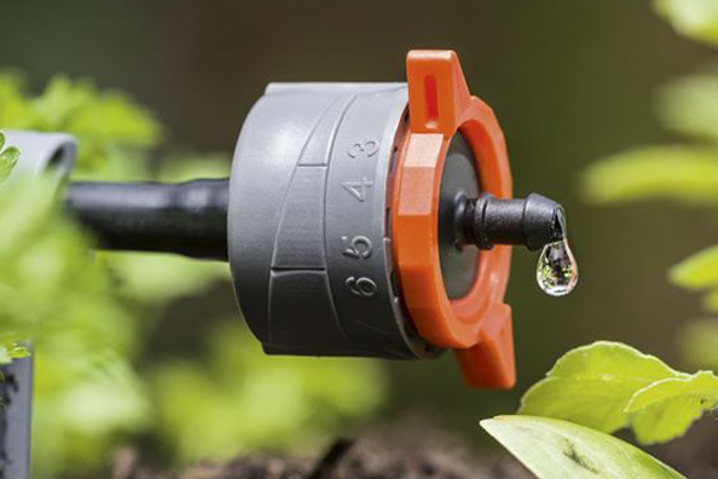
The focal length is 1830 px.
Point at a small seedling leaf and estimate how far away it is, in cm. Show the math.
Position in the image: (595, 385)
Opposite edges: (520, 408), (667, 364)
Size in pixels = sqrt((667 - 520)^2 + (408 - 364)^2) = 153 px
Real size ≈ 1.2 cm
Depth = focal length * real size / size in pixels = 1830 * 1.2 / 153 = 14.4 cm
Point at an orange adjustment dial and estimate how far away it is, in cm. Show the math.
Position in the image: (422, 223)
Opposite edges: (432, 51), (472, 385)
Size in pixels = sqrt((472 - 432)^2 + (385 - 51)^2) = 336 px
Real size ≈ 2.6 cm
Depth = focal length * real size / size in pixels = 1830 * 2.6 / 336 = 14.2 cm
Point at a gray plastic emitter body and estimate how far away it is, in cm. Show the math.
Position in the image: (319, 220)
Opposite edges: (313, 84), (326, 352)
Size in pixels = sqrt((326 - 313)^2 + (352 - 84)^2) = 268 px
Real size ≈ 2.1 cm
Depth = focal length * real size / size in pixels = 1830 * 2.1 / 268 = 14.3 cm
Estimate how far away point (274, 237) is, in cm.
14.2
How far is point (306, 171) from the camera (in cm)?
14.2
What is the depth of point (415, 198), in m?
0.14
